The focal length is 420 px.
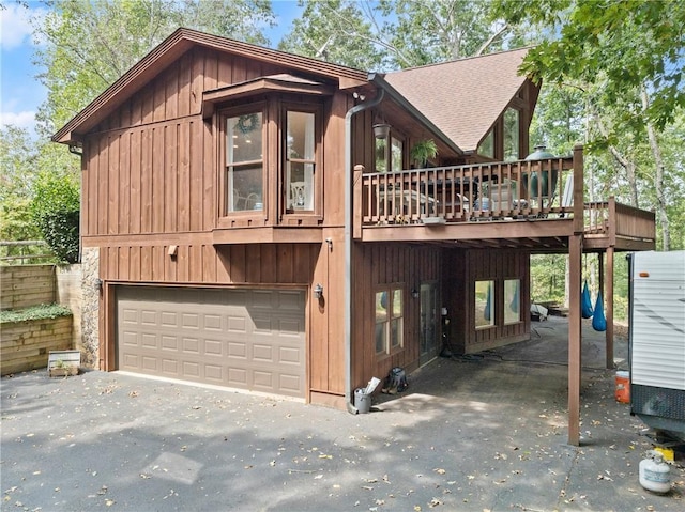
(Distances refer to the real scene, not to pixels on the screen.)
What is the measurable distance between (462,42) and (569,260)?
21634mm

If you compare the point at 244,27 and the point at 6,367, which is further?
the point at 244,27

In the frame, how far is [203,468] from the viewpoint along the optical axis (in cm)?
497

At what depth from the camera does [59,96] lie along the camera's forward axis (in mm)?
19984

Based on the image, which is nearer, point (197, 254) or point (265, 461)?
point (265, 461)

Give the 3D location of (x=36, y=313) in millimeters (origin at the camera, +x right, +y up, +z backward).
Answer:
(-6934, -1312, -9445)

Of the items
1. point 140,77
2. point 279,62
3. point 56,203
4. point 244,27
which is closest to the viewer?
point 279,62

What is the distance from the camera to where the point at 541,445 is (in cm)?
560

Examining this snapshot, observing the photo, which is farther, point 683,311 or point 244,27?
point 244,27

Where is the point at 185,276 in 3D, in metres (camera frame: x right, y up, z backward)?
(-3.16, -0.41, -8.38)

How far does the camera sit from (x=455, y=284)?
11453mm

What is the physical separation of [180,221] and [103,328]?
3377mm

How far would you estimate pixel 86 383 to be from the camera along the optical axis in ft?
27.9

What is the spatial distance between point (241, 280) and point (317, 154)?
2711 mm

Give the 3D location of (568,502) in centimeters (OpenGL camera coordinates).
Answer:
(230, -251, -423)

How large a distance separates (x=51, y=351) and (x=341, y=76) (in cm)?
890

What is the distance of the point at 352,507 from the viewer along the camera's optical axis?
13.7 feet

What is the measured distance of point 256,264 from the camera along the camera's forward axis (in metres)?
7.61

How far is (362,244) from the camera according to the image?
7195mm

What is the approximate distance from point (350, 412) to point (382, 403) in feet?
2.50

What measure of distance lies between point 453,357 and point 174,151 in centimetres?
830

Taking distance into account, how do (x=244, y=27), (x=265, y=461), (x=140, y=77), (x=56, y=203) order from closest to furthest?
(x=265, y=461) < (x=140, y=77) < (x=56, y=203) < (x=244, y=27)

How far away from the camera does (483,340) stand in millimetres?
11742
